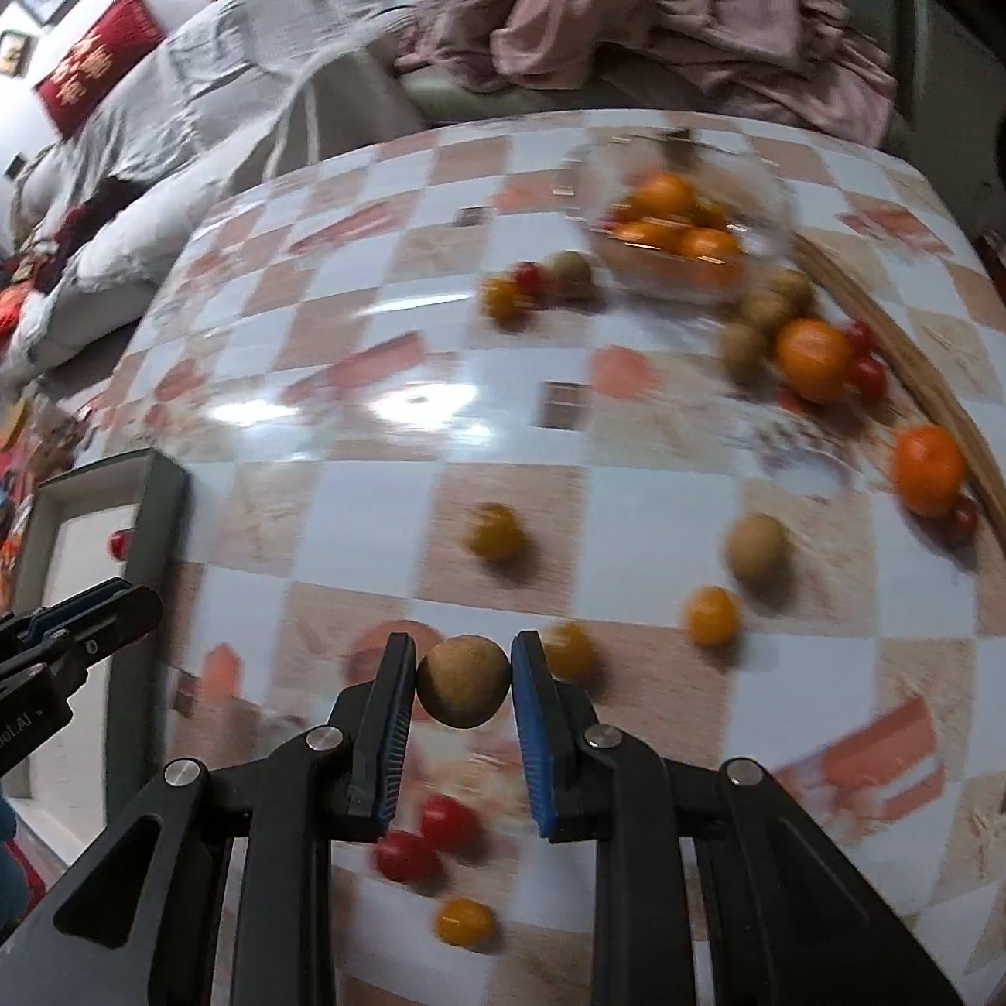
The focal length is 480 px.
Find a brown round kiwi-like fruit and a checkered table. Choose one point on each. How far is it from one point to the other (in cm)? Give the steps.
Brown round kiwi-like fruit: at (463, 682), depth: about 11.4 cm
Checkered table: at (349, 463), depth: about 23.4 cm
Gap across the image: about 9.0 cm
Depth gap = 23.4 - 11.4 = 12.0 cm
Total distance = sqrt(gap across the image^2 + depth gap^2) = sqrt(9.0^2 + 12.0^2) = 15.0 cm
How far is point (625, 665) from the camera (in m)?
0.164
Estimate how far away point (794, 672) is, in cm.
14.1
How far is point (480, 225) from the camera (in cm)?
27.1
